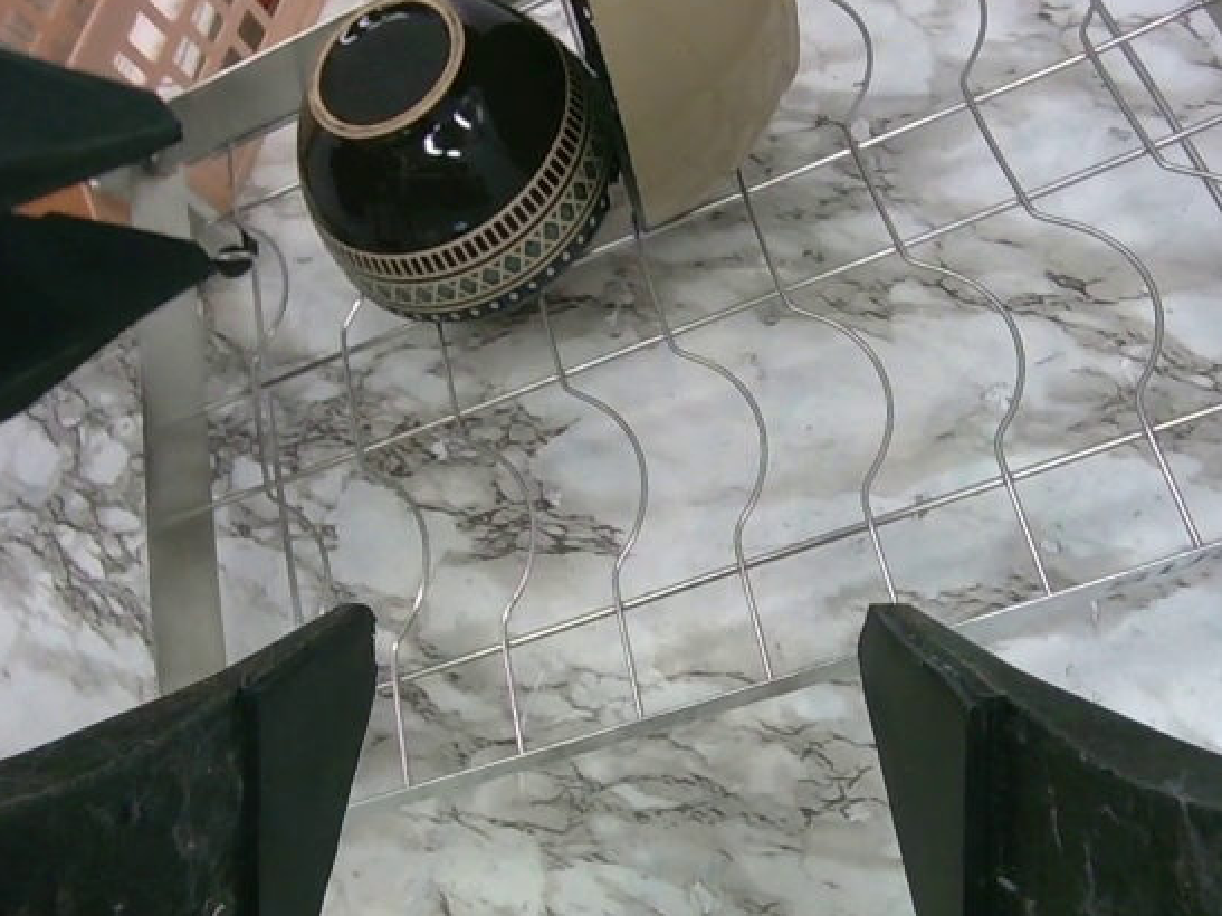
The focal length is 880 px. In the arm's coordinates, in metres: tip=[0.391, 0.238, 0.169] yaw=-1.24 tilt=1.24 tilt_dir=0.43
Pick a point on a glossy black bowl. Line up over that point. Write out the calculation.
Glossy black bowl: pixel (454, 144)
Spot straight below the gripper: (766, 717)
Error right in the image ~ -0.059 m
Error up in the image ~ 0.146 m
Image right, in the arm's axes = (cos(yaw), sin(yaw)) = (cos(-1.24), sin(-1.24)) = (0.325, -0.946)
Image up, in the arm's axes = (-sin(yaw), cos(yaw)) = (0.946, 0.325)
Move = error right * image right + error up * image up = -0.059 * (0.325, -0.946) + 0.146 * (0.946, 0.325) = (0.119, 0.103) m
Goal = tip + move = (0.391, 0.238) + (0.119, 0.103) = (0.510, 0.341) m
Distance to move = sqrt(0.119**2 + 0.103**2) = 0.157 m
Lined up to begin with (within 0.02 m)? 0.157 >= 0.02, so no
